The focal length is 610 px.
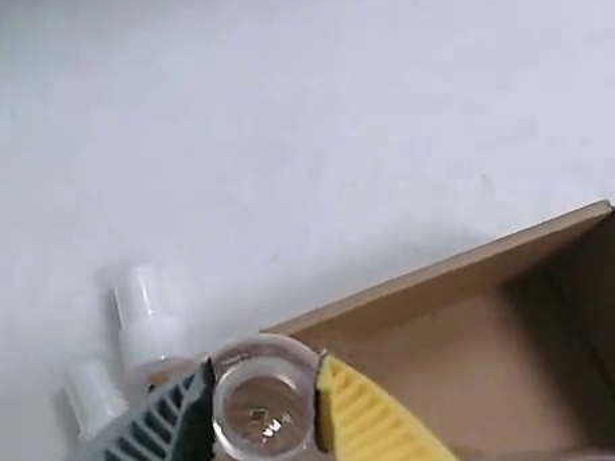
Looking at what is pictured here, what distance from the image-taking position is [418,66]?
257 mm

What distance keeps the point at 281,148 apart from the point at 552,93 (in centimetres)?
11.1

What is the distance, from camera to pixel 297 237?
0.232 meters

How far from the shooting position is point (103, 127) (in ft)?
0.774

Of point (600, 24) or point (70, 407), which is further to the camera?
point (600, 24)

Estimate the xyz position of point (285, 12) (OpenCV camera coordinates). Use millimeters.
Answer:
(-9, -89, 258)

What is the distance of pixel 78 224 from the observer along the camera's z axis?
0.737 ft

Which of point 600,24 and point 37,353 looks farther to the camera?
point 600,24

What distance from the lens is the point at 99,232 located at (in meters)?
0.225

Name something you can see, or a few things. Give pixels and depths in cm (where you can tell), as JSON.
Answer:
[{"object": "cardboard box", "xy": [461, 274], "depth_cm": 18.4}, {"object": "clear bottle", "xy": [260, 429]}, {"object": "table", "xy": [232, 104], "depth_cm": 24.4}]

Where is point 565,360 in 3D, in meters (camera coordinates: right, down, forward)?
(0.090, 0.046, 0.224)

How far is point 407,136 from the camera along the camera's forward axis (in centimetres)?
24.8

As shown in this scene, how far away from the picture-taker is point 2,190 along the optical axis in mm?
225

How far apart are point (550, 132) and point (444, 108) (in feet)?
0.139

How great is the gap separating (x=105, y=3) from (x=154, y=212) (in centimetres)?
9.2

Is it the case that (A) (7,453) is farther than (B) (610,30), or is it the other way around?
(B) (610,30)

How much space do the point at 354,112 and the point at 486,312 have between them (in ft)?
0.300

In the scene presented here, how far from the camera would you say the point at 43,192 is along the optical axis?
226mm
